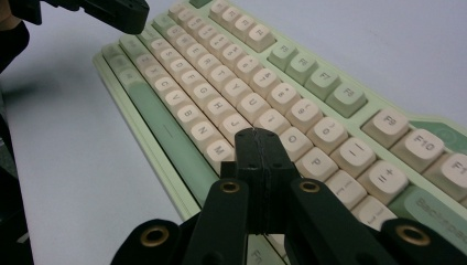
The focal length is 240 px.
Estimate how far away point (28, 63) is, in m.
0.28
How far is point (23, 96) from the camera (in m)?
0.24
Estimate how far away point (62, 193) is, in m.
0.18
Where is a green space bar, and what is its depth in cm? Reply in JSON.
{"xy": [193, 168], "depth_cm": 14.5}
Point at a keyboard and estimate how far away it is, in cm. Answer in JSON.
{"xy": [212, 76], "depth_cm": 18.1}
